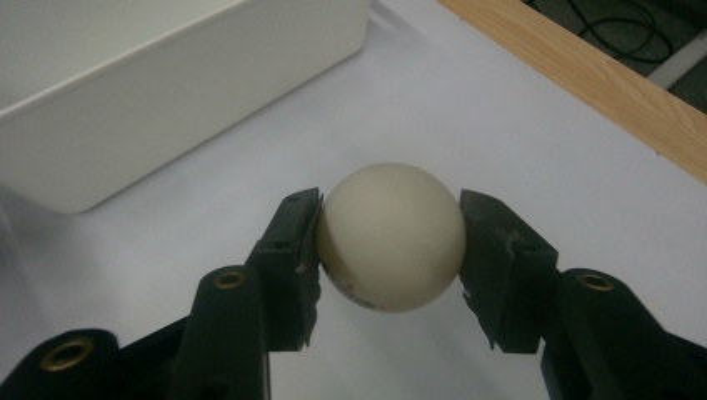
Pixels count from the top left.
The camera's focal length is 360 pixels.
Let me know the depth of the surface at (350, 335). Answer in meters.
Roughly 0.211 meters.
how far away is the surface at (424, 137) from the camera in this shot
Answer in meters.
0.277 meters.
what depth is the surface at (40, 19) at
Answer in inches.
I'd estimate 8.7 inches.
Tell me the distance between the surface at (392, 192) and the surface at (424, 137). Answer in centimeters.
About 21.1 centimeters apart.
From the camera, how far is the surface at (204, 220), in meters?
0.241 meters.
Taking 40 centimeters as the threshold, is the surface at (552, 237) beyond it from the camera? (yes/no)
No
